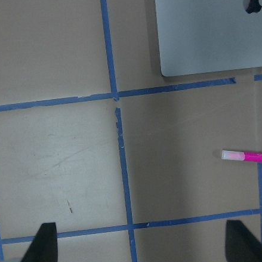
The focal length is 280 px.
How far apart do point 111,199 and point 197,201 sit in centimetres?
15.5

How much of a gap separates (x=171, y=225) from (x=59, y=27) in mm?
394

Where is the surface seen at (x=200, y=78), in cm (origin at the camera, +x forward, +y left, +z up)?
(46.9, -11.6, 8.8)

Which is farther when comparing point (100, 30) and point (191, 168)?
point (191, 168)

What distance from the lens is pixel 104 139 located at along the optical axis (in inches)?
18.71

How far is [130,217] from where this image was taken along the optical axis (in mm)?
500

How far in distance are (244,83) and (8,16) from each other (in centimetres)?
40.6

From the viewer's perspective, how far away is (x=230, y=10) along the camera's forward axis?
0.45 meters

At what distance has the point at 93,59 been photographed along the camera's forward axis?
0.45m

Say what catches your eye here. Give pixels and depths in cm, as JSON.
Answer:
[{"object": "pen", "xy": [259, 157], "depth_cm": 48.9}]

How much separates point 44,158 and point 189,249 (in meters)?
0.31

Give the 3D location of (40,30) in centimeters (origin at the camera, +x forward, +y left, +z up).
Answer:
(44.1, 14.8, 16.3)

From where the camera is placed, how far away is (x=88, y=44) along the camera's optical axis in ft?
1.47

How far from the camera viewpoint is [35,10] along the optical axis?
435 mm

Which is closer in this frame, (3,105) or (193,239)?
(3,105)

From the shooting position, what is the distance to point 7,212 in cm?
48.5

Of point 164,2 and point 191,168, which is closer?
point 164,2

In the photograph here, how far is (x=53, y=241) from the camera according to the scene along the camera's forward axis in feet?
0.45
